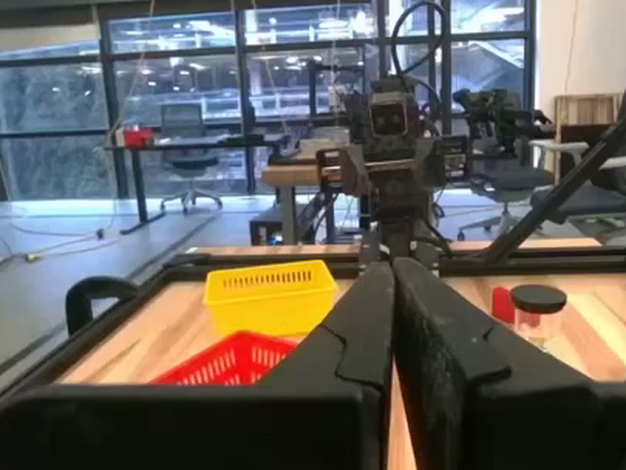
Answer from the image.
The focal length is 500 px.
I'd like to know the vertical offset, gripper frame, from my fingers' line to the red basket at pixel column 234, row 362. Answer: 24.9 cm down
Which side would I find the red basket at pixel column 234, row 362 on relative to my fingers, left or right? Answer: left
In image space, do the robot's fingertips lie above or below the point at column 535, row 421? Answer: above
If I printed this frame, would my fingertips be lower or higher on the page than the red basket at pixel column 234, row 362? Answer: higher
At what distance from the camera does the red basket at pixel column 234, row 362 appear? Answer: 46.6 cm
